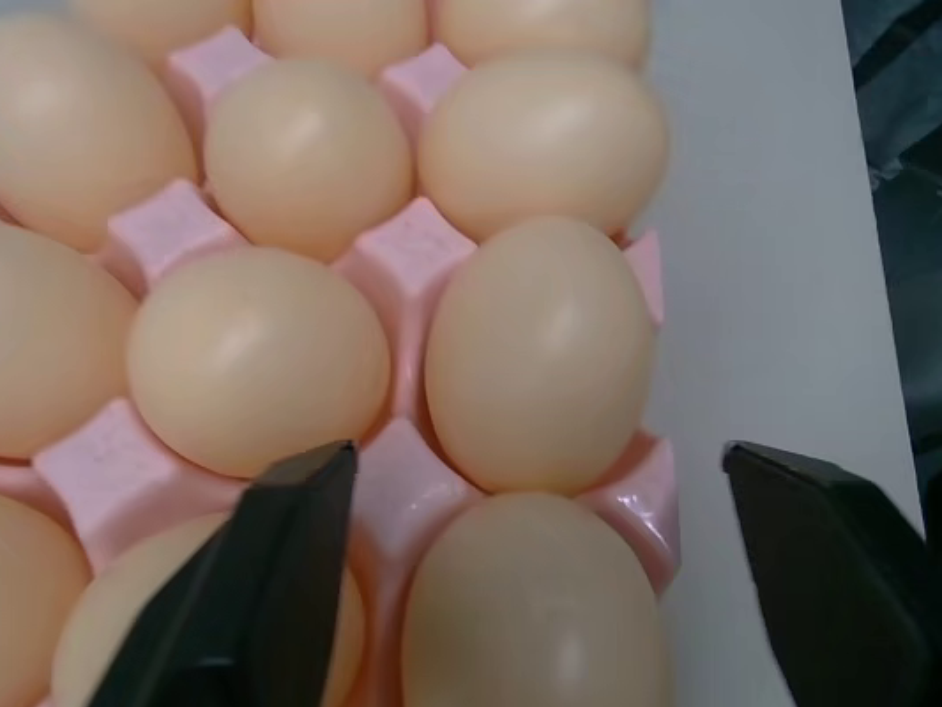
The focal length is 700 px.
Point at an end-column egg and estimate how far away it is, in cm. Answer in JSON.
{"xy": [538, 656], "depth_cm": 8.7}
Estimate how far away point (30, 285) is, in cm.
10.7
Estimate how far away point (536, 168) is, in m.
0.12
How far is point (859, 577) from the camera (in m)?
0.07
